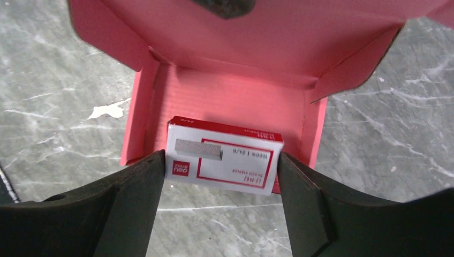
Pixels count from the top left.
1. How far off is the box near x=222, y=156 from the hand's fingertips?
About 13 mm.
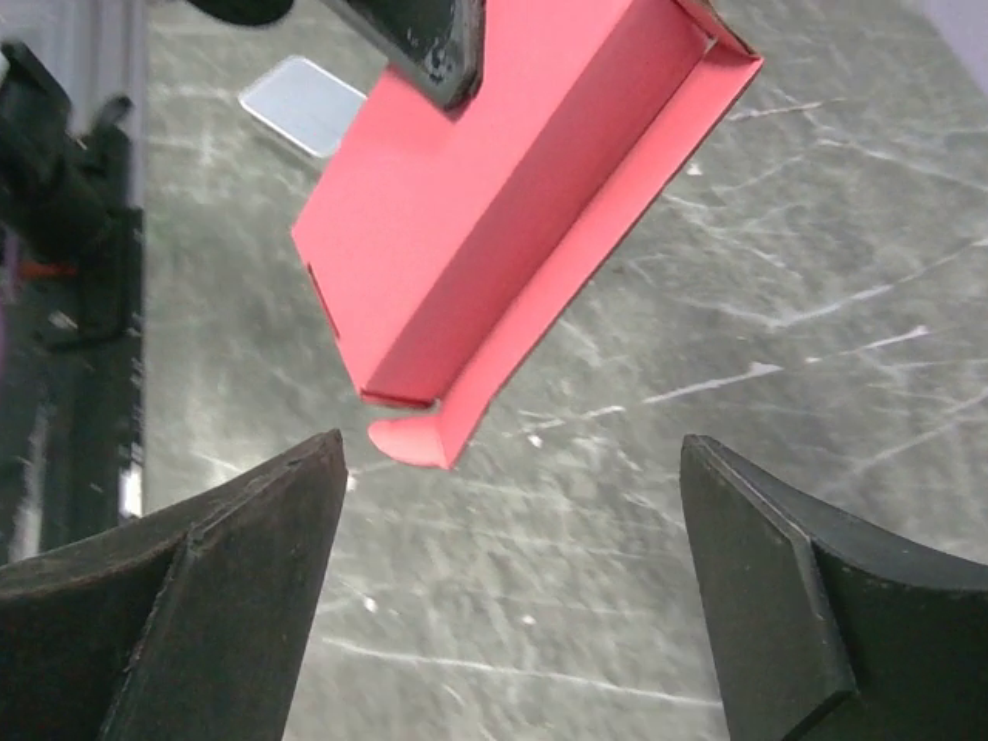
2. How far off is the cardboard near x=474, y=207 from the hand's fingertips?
About 59 mm.
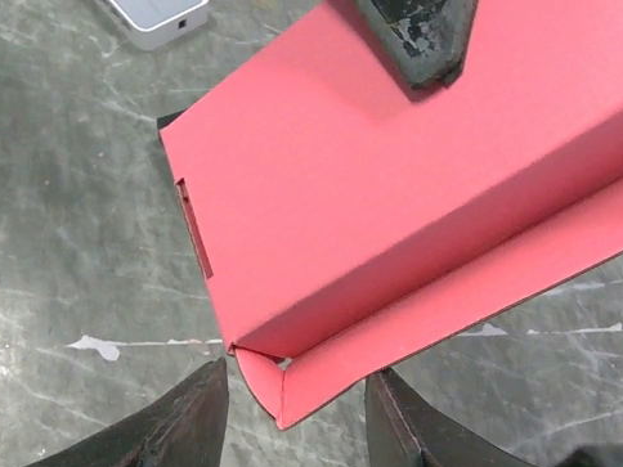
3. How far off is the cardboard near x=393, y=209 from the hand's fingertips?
About 51 mm.
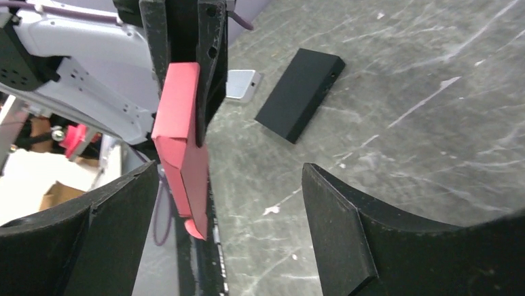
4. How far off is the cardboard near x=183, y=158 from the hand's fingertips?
About 65 mm.
